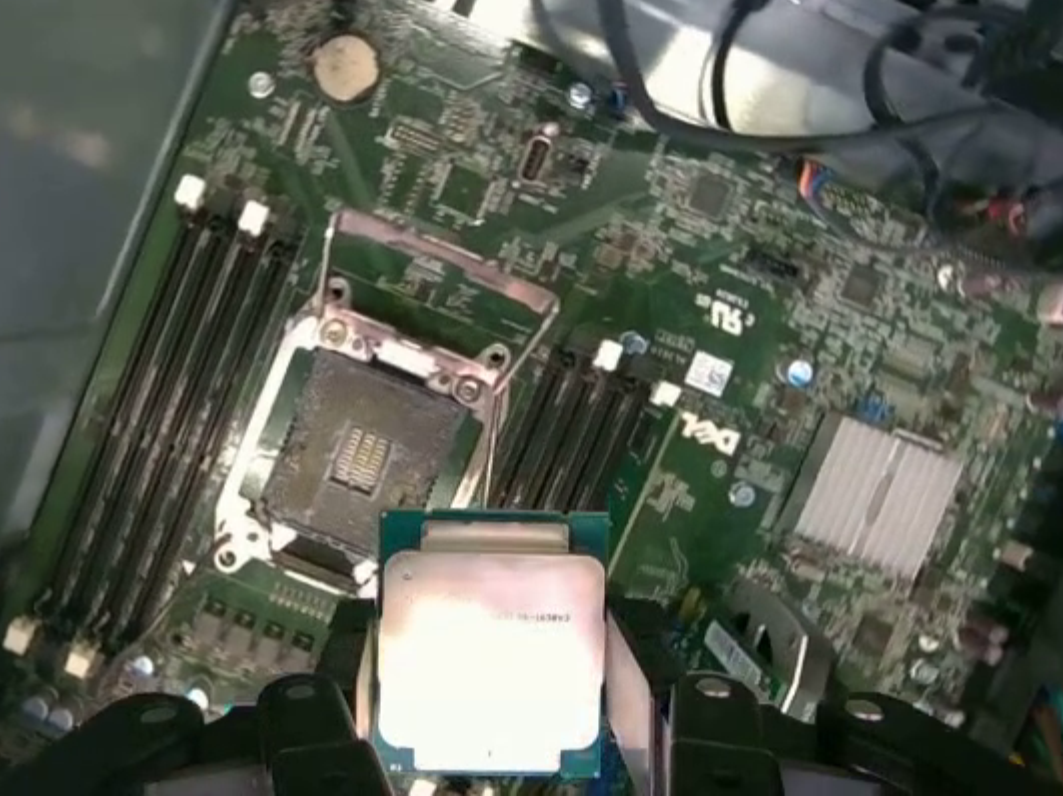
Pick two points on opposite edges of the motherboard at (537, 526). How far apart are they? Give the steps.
True size ~ 31.3 cm
Edge pixels: (99, 360), (967, 689)
Apparent size = sqrt((967 - 99)**2 + (689 - 360)**2) = 928 px
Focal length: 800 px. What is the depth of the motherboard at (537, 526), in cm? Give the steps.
Depth = focal length * true size / apparent size = 800 * 31.3 / 928 = 27.0 cm
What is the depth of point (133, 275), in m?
0.255
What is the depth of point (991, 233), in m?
0.256
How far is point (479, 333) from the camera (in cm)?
25.9
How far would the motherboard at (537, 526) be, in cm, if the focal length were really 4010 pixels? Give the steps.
Depth = focal length * true size / apparent size = 4010 * 31.3 / 928 = 135.3 cm
